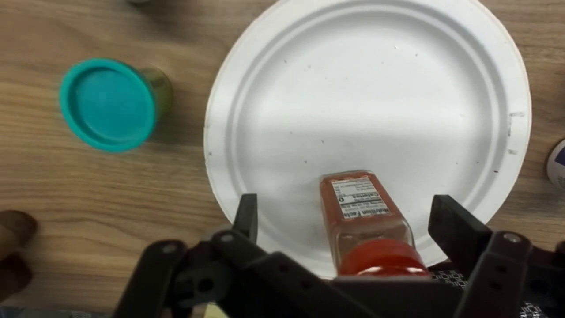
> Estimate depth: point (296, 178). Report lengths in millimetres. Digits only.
250
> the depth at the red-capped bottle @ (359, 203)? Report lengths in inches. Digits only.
7.8
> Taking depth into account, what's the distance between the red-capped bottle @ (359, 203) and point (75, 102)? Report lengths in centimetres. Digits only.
17.2
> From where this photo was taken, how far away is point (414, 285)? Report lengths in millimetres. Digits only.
94
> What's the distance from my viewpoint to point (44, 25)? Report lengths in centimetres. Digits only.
21.2
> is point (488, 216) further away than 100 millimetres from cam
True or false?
True.
